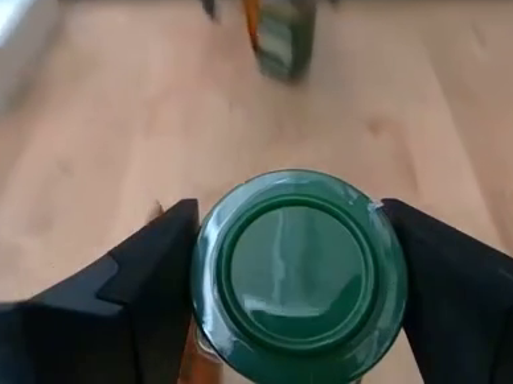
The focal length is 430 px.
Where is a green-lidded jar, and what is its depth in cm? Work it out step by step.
Position in the image: (299, 272)
Edges: (191, 276), (407, 276)
Span in pixels = 407 − 191 = 216 px
Physical span ≈ 4.2 cm
Depth = focal length × physical span / span in pixels = 430 × 4.2 / 216 = 8.4 cm
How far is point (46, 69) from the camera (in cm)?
43.5
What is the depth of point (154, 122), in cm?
38.5
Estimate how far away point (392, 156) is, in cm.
35.5
